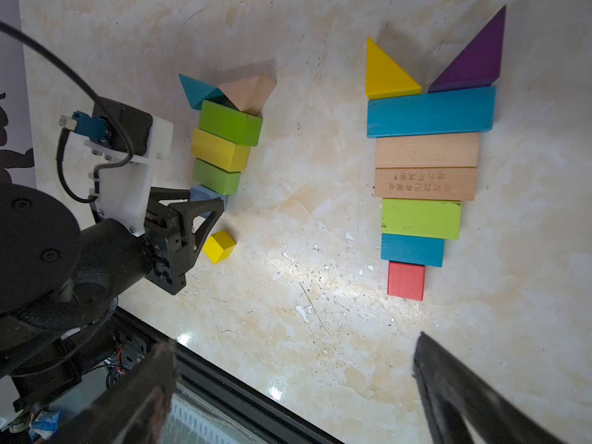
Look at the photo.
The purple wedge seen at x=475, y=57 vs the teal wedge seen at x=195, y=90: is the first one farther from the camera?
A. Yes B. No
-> B
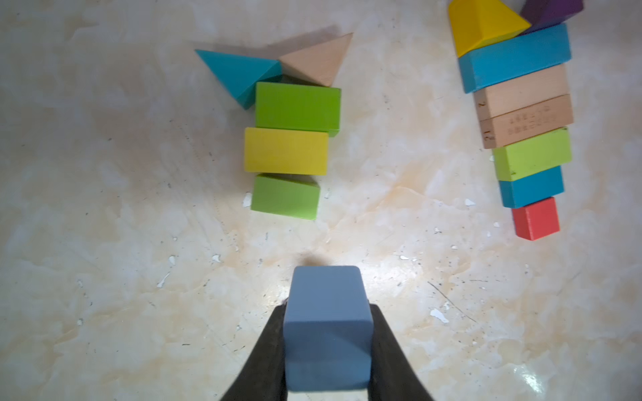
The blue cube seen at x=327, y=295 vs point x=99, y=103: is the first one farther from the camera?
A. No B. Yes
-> A
